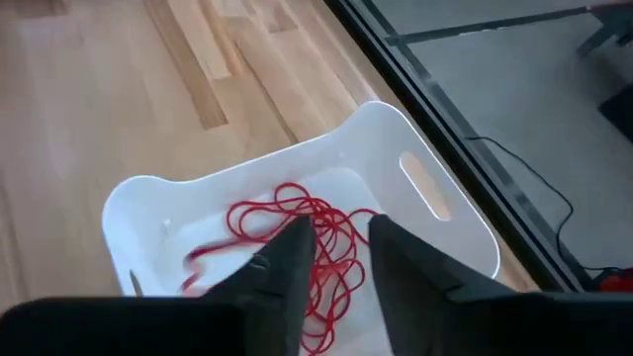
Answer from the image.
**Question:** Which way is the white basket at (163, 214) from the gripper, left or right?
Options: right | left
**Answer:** left

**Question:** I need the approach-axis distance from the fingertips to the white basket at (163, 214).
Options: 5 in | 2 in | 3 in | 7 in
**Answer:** 3 in

